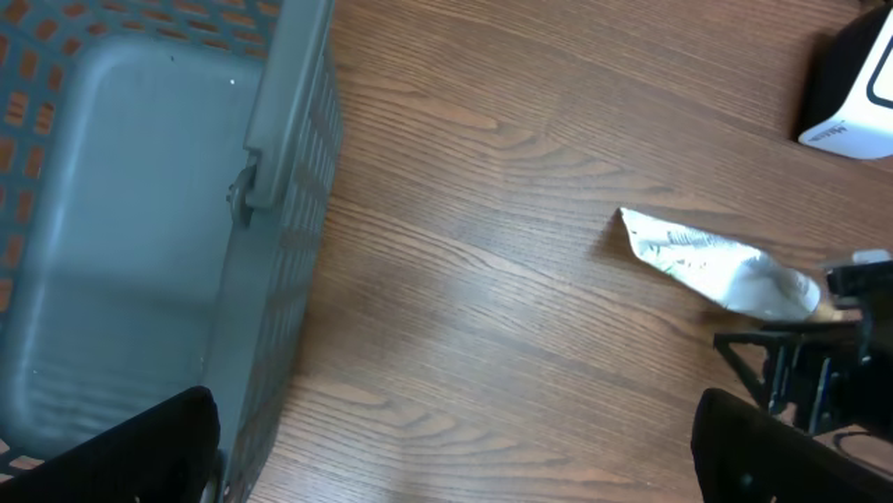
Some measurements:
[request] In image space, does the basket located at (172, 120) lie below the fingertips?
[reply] no
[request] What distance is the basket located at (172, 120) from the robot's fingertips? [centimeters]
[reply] 42.5 centimeters
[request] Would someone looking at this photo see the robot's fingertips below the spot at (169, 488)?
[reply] no
